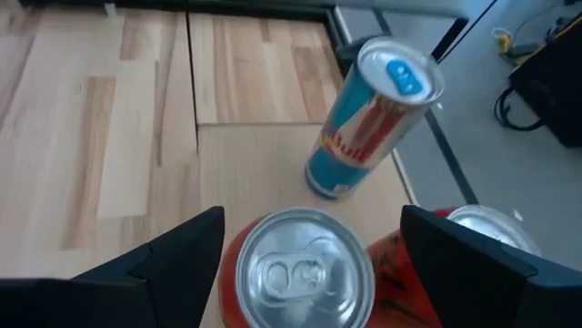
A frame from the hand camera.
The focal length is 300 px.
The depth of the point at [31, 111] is 11.8 inches.
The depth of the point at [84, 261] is 9.6 inches.
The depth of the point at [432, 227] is 3.4 inches.
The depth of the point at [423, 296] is 5.2 inches.
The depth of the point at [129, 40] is 14.8 inches.
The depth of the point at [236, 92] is 14.6 inches.
